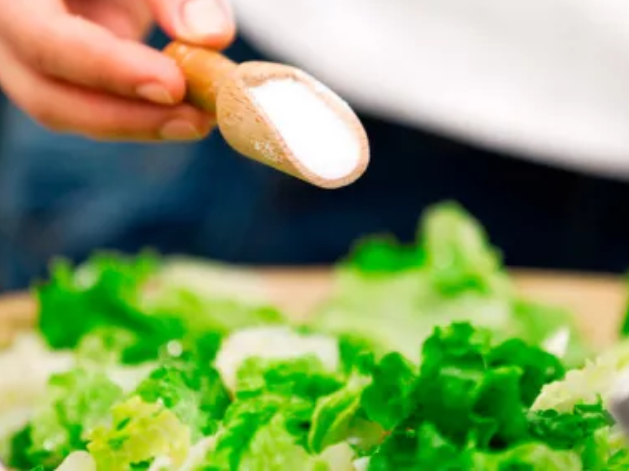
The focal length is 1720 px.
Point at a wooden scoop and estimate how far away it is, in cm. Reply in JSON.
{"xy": [249, 115], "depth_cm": 51.3}
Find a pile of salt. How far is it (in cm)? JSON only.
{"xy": [309, 126], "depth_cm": 51.8}
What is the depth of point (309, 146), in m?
0.514
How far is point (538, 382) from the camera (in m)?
0.539
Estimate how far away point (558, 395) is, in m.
0.532
